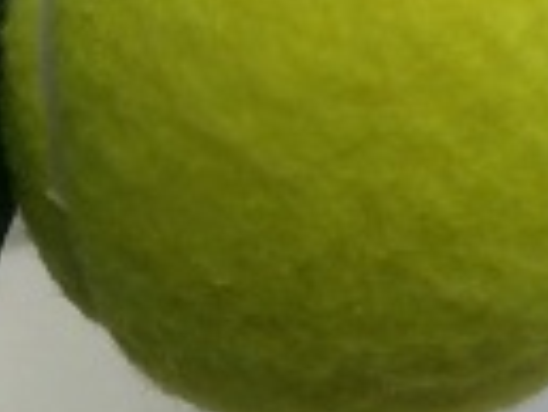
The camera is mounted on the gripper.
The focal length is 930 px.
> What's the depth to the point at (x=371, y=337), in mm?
Somewhere near 63 mm.
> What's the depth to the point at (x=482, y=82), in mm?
Somewhere near 57 mm.
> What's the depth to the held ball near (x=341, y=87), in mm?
Somewhere near 56 mm.
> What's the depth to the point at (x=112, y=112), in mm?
Somewhere near 61 mm.
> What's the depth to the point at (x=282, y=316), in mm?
Somewhere near 62 mm.
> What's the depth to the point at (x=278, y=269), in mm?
Somewhere near 60 mm.
